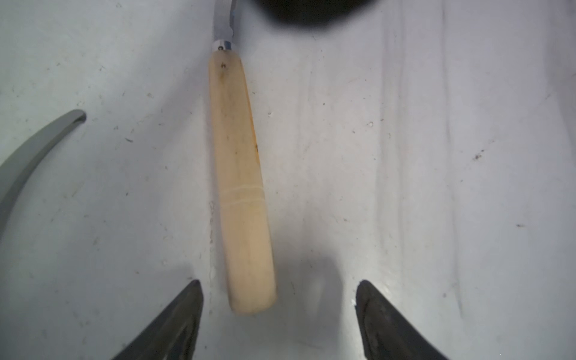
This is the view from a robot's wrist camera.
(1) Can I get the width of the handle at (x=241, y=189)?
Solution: roughly 2 cm
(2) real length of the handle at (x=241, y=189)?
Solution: roughly 13 cm
